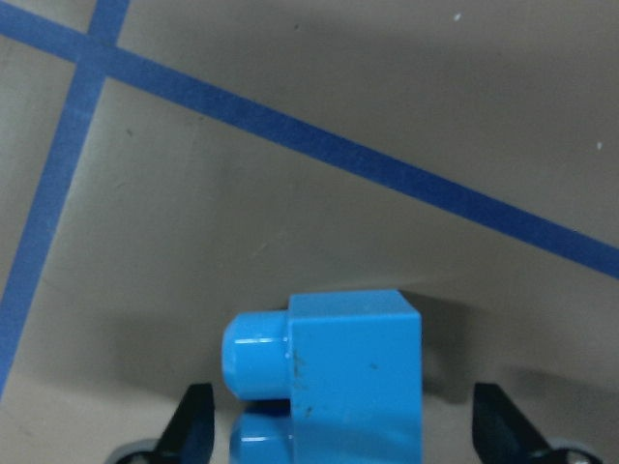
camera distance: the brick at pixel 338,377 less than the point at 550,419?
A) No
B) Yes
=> B
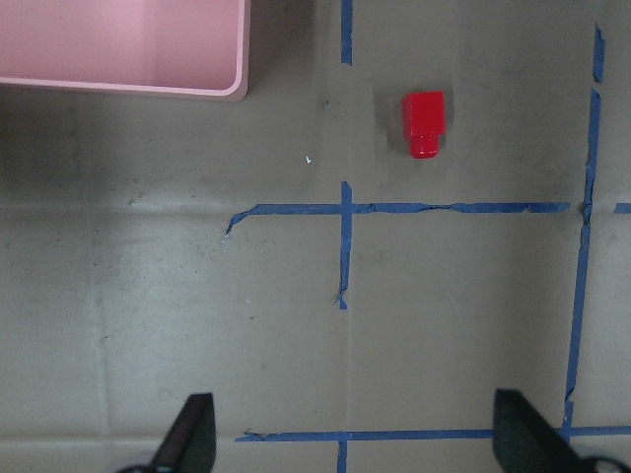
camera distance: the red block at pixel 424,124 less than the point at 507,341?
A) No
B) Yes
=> B
